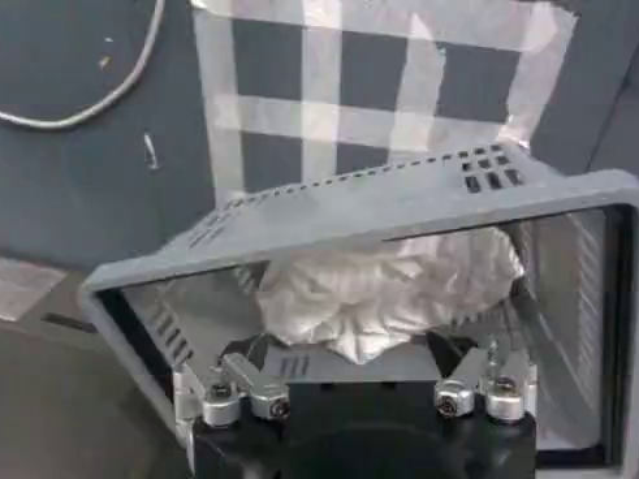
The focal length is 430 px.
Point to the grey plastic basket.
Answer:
(592, 280)

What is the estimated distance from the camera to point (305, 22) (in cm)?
36.9

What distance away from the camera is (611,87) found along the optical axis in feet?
1.164

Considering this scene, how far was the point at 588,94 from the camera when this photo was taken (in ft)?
1.181

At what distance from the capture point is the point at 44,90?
0.447 metres

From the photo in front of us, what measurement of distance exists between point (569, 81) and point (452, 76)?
3.86 inches

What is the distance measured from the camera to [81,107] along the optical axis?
0.450 m

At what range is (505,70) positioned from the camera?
360 millimetres

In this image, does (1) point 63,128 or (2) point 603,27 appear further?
(1) point 63,128

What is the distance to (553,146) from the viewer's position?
38.6 centimetres

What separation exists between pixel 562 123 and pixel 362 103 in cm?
17.9

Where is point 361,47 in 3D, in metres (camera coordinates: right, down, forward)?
(0.036, -0.165, 0.371)

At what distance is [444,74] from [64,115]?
0.387 m

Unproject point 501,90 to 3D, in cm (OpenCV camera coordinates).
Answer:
(15.8, -12.9, 36.7)

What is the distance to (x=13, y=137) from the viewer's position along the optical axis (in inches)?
19.12

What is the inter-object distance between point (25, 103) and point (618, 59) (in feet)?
1.857
